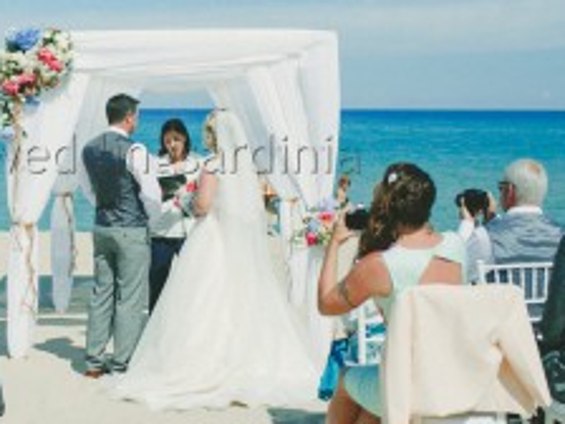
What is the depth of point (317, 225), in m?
6.973
